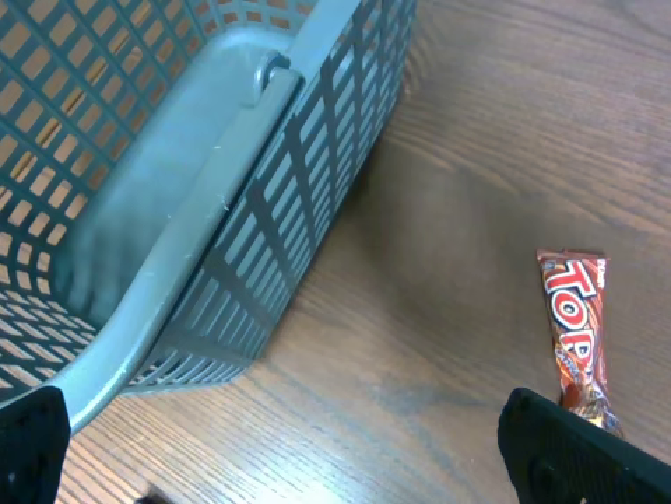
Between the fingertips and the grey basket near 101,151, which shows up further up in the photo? In the photo, the grey basket near 101,151 appears further up.
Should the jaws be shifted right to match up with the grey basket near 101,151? no
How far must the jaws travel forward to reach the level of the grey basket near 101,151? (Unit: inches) About 15 in, forward only.
